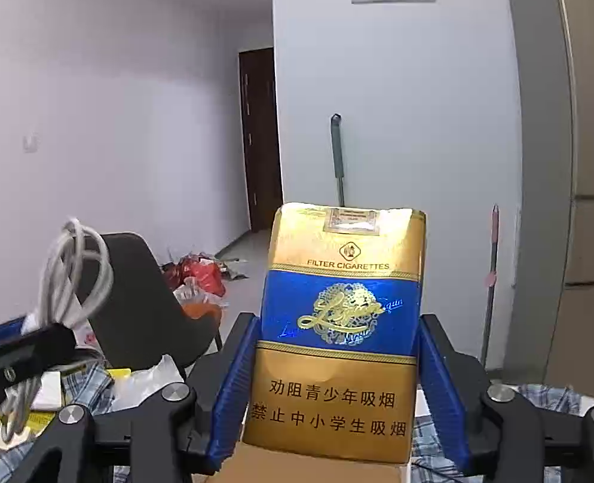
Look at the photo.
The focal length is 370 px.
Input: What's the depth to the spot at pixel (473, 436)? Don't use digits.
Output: Six centimetres.
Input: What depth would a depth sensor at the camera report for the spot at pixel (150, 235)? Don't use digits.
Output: Two hundred fifty-seven centimetres.
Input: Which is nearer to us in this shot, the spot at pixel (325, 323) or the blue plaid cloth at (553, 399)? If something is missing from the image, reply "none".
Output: The spot at pixel (325, 323).
